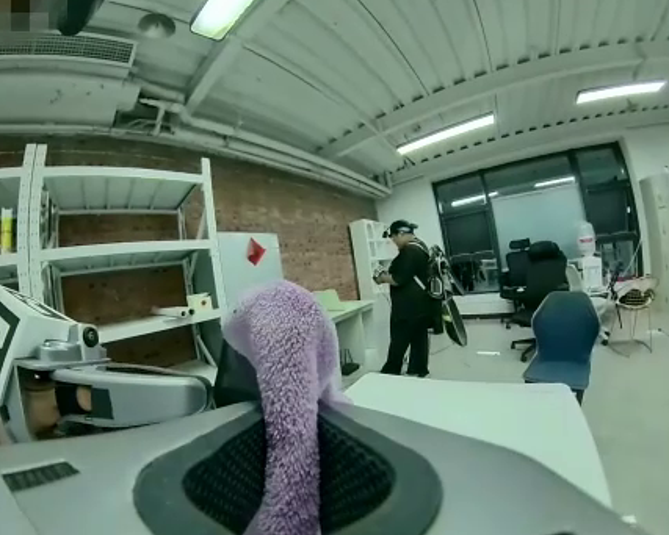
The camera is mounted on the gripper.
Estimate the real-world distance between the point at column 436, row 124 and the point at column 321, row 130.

160.3 centimetres.

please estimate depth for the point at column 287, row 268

272.7 centimetres.

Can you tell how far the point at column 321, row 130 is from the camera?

286.0 centimetres.

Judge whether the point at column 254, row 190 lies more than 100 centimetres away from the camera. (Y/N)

Y.

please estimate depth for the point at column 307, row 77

179.0 centimetres.

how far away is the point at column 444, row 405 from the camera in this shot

53.4 centimetres.

